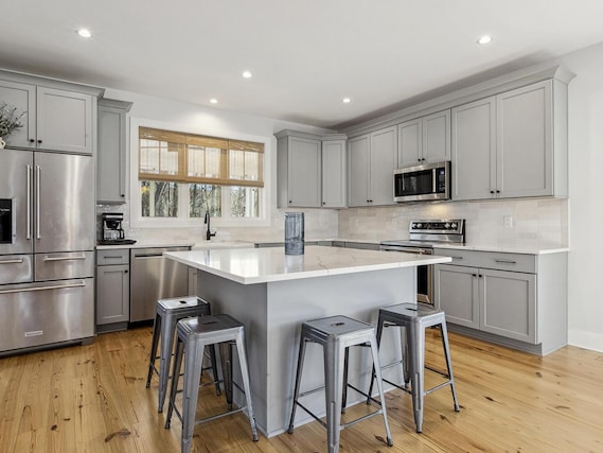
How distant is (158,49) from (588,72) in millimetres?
3804

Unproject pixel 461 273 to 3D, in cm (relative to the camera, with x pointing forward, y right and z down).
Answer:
(371, 157, 46)

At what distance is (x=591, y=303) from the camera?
11.0 ft

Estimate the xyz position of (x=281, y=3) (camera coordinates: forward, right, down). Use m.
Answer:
(2.63, -0.14, -1.55)

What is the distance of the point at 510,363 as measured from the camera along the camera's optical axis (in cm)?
304

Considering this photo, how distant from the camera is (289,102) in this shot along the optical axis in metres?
4.77

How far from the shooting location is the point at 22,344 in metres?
3.16

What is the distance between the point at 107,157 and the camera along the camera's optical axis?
4.02 metres

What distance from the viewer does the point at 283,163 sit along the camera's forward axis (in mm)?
5412

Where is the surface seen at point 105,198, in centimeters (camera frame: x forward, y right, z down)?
(403, -211, -30)

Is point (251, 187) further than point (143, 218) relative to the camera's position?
Yes

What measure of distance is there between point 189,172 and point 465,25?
11.1ft

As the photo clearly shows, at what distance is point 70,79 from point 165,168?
4.32 feet

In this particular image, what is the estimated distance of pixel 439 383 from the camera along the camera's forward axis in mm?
2619

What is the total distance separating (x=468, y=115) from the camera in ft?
13.0

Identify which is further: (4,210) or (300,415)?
(4,210)

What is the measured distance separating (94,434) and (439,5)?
11.2 feet

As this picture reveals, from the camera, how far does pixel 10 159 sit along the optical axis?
10.1ft

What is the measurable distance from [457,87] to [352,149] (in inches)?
66.4

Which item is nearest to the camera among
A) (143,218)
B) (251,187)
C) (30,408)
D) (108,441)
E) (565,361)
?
(108,441)

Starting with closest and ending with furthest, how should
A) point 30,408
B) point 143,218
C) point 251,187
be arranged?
1. point 30,408
2. point 143,218
3. point 251,187

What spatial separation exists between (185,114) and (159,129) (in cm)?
41
